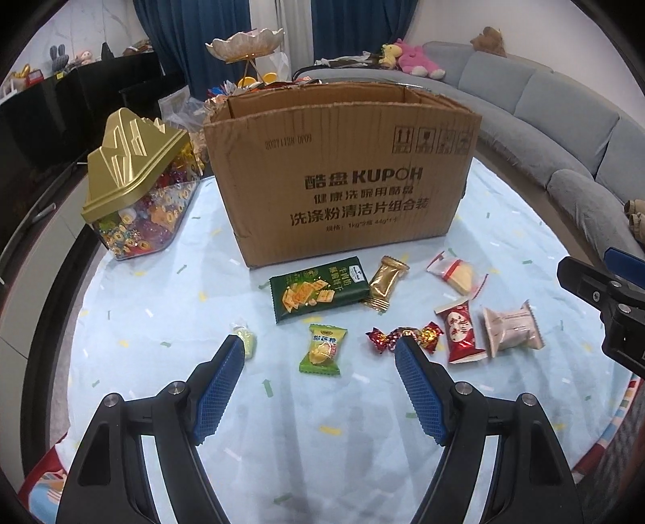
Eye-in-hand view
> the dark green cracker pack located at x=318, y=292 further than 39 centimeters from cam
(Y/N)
N
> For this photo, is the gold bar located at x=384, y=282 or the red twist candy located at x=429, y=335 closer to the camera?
red twist candy
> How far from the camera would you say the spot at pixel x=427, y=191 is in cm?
20.8
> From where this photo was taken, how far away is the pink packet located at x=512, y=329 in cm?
16.1
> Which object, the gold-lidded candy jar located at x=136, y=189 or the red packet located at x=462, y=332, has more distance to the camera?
gold-lidded candy jar
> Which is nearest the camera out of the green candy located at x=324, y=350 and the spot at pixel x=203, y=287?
green candy located at x=324, y=350
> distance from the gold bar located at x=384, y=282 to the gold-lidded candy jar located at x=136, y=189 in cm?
28.2
